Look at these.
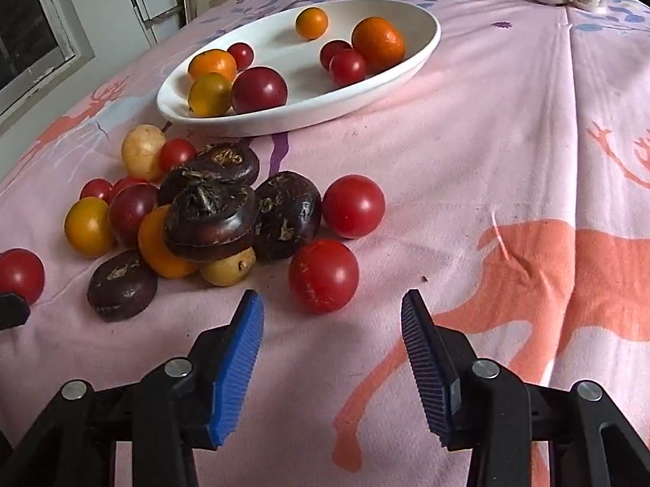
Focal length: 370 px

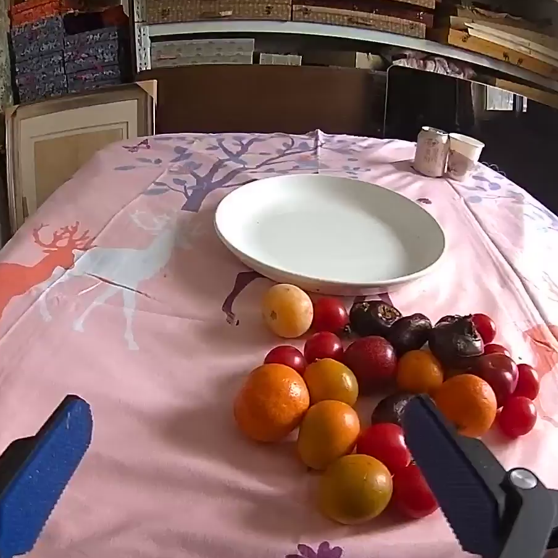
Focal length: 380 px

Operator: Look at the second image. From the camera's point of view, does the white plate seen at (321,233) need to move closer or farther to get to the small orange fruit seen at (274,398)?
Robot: closer
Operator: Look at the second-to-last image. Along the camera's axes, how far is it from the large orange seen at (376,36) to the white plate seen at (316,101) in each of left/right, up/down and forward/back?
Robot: left 4.2 cm, then down 6.7 cm, then back 4.6 cm
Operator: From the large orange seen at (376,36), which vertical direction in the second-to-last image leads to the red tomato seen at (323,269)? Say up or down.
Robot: down
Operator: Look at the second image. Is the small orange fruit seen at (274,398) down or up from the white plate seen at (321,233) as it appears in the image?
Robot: down
